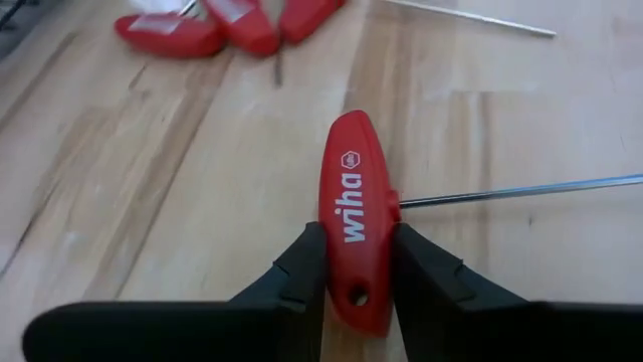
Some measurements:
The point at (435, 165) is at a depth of 9.4 centimetres.
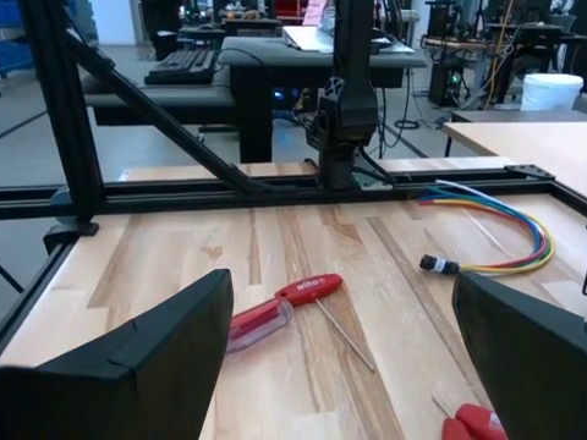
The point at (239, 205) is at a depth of 58.8 centimetres.
